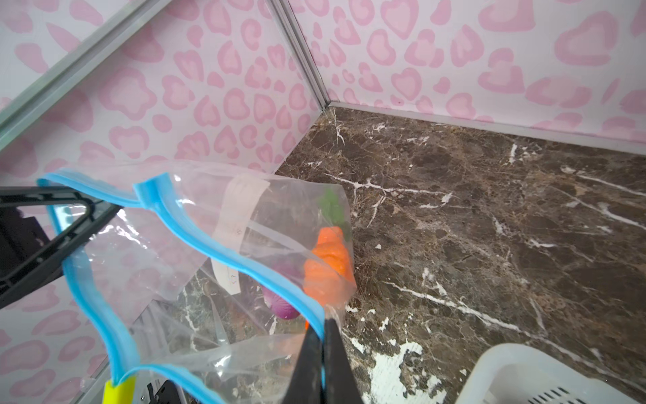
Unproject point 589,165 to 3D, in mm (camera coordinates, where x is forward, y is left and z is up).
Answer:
(332, -394, 52)

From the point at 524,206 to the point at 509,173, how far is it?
59mm

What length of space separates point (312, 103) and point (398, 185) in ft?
1.419

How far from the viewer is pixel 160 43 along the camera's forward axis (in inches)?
17.57

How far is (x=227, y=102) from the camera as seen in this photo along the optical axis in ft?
1.853

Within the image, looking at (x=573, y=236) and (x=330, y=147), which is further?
(x=330, y=147)

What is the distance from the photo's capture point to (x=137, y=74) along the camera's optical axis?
1.441 feet

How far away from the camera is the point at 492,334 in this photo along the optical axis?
286 millimetres

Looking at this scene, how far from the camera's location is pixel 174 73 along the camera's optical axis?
477 millimetres

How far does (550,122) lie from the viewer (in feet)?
1.271

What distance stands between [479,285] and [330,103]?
61.9cm

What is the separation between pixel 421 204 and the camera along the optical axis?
1.356 ft

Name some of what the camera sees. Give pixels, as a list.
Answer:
- blue zipper (224, 258)
- carrot (328, 258)

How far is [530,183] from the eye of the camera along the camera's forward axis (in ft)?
1.158

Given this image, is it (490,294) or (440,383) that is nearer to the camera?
(440,383)

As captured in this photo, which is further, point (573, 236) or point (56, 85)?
point (56, 85)

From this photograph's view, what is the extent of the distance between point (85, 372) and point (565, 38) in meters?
1.104

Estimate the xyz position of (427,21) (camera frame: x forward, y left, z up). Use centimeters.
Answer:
(39.2, -18.5, 29.4)
